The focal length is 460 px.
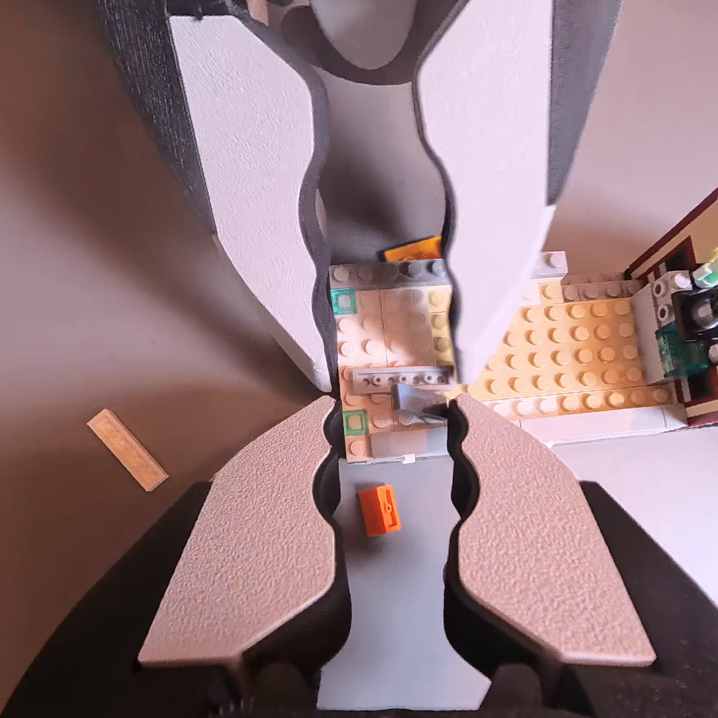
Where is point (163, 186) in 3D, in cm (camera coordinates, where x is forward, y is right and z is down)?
(19.8, -7.4, -6.4)

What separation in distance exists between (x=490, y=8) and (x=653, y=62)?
0.168 m

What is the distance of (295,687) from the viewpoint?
0.053m

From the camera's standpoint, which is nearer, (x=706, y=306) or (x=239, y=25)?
(x=239, y=25)

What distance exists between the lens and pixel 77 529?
0.159m

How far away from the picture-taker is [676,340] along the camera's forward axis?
139 millimetres

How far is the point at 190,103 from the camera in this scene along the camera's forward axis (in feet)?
0.363

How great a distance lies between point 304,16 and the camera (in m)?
0.177

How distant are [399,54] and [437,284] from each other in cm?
6.1

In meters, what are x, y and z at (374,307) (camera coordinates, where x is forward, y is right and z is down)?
(0.155, 0.006, -0.015)

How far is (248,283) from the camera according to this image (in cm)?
12.7

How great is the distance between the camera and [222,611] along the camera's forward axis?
65mm

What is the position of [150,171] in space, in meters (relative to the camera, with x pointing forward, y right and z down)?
(0.199, -0.079, -0.070)

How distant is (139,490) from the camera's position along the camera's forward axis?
0.532 ft

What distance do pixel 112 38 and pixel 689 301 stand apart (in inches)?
6.26

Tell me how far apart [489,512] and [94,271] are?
173 mm

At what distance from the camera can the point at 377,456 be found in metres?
0.141

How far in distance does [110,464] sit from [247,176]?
11.2 centimetres

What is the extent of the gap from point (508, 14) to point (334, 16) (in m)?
0.044
